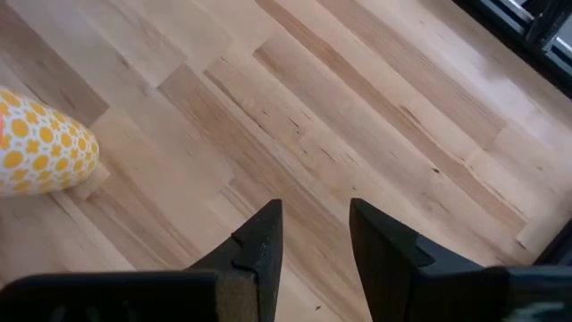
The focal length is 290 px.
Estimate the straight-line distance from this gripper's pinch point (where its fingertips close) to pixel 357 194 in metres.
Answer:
0.176

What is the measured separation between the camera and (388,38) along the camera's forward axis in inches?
11.54

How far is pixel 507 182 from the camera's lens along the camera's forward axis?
0.277m

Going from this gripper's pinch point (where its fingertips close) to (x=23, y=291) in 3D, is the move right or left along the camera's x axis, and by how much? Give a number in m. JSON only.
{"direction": "left", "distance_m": 0.043}

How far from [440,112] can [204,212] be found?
9.77 inches

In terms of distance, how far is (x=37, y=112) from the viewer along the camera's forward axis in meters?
0.210

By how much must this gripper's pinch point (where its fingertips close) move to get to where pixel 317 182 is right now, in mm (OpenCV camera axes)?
(14, 2, 168)

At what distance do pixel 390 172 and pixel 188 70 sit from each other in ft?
0.729

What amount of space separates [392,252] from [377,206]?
213mm

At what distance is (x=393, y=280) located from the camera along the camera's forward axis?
0.231 feet

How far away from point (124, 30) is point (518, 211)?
1.402 ft

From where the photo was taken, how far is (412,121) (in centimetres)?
28.4

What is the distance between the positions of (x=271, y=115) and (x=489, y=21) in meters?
0.239

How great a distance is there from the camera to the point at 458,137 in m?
0.282

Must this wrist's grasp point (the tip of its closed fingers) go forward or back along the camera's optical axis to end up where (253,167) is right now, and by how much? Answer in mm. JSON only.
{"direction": "forward", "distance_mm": 170}

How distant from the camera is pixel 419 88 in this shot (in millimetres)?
288

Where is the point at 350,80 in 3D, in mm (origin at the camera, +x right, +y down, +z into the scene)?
(59, -81, 288)

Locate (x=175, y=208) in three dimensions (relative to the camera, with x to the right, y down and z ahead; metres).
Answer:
(-0.110, 0.045, 0.275)

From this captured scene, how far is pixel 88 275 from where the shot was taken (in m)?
0.036

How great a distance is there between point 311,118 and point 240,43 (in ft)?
0.344

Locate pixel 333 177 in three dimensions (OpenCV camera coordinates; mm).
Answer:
(40, 15, 278)

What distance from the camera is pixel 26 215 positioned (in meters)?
0.275
